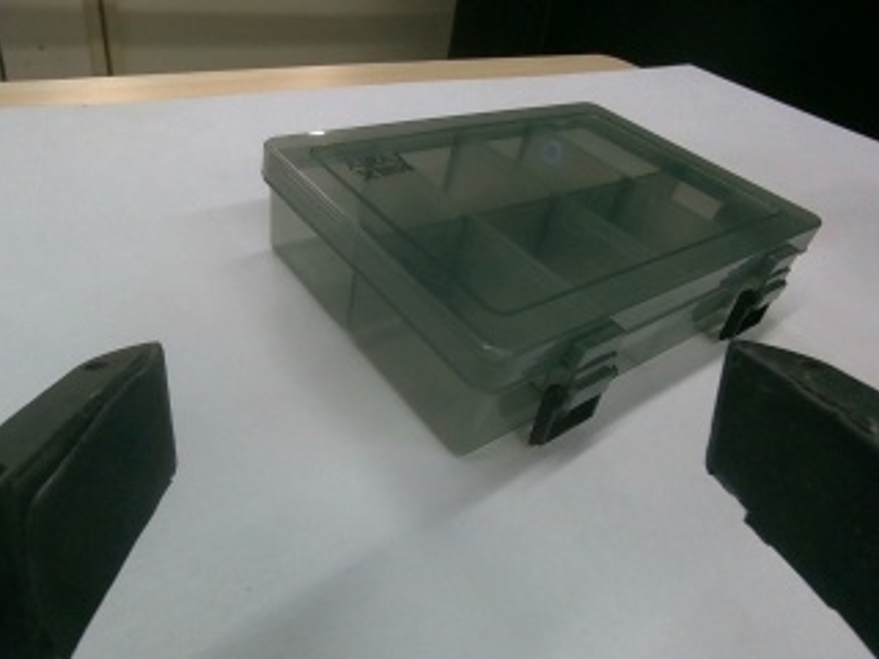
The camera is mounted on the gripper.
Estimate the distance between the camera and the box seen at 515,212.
~23.2 cm

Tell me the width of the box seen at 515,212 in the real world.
~20.3 cm

